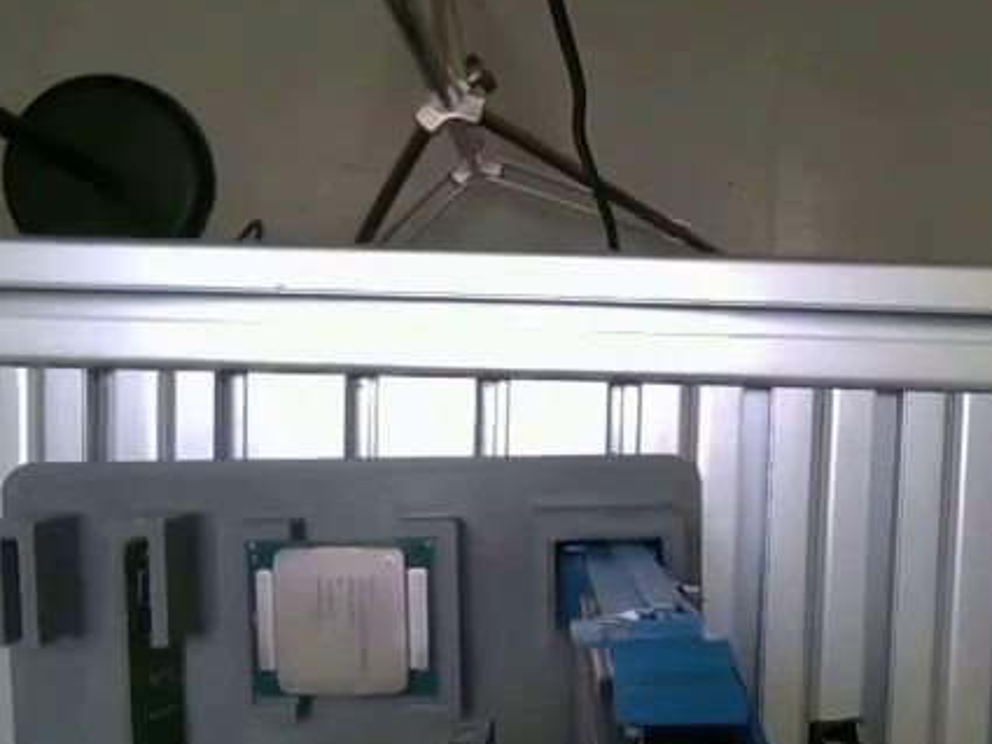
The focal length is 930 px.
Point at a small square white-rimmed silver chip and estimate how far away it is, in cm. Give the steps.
Pixel: (337, 595)
Endpoints: (340, 546), (340, 693)
Span in the image = 693 - 546 = 147 px
Actual span ≈ 4.2 cm
Depth = focal length · actual span / span in the image = 930 · 4.2 / 147 = 26.6 cm
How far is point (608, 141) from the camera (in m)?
1.089
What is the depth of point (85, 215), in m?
1.063
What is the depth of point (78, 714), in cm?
27.2
